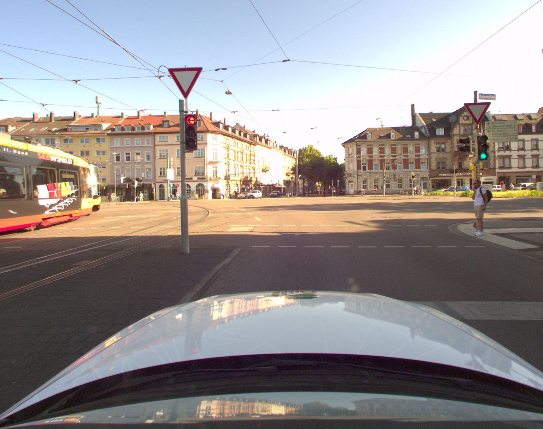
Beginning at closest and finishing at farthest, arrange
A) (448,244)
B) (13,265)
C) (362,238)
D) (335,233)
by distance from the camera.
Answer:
1. (13,265)
2. (448,244)
3. (362,238)
4. (335,233)

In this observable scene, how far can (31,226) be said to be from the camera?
11065 millimetres

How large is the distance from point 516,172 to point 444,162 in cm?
1472

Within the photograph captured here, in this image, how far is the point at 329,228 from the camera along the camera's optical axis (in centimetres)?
986

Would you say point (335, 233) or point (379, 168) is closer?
point (335, 233)

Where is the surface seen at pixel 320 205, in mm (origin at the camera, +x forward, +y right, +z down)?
(21670, 4002, -727)

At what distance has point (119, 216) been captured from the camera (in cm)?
1645

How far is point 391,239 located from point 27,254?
29.9ft

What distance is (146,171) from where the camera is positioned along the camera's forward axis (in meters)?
59.9

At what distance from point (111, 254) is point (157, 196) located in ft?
189

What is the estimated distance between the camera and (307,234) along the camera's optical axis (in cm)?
884

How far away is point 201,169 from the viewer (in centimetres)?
5877

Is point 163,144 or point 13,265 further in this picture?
point 163,144

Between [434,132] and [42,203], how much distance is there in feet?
207

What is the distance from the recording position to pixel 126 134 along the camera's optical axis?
59.1 m

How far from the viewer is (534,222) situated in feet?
31.1

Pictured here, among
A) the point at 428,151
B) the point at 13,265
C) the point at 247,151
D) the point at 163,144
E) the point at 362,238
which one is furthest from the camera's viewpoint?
the point at 247,151

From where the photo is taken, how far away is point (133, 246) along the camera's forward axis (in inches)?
295

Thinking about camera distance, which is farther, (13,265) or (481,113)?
(481,113)

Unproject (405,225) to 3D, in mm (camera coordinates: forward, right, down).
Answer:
(10334, 5228, 423)

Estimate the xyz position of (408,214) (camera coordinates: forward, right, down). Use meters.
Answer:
(13.85, 7.20, 0.02)

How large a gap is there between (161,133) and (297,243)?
59.2 meters

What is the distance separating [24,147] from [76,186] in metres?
3.74
